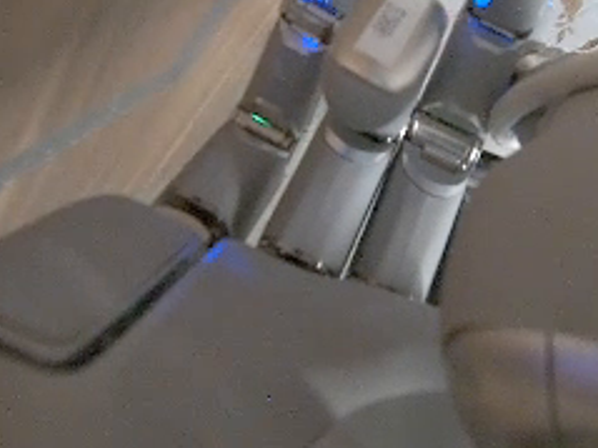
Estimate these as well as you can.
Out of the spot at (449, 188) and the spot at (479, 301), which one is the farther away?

The spot at (449, 188).

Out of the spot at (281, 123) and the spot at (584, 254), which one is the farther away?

The spot at (281, 123).

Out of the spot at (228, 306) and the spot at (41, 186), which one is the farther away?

The spot at (41, 186).

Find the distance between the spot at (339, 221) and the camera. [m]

0.104 m.

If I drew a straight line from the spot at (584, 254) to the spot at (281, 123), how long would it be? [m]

0.075 m.

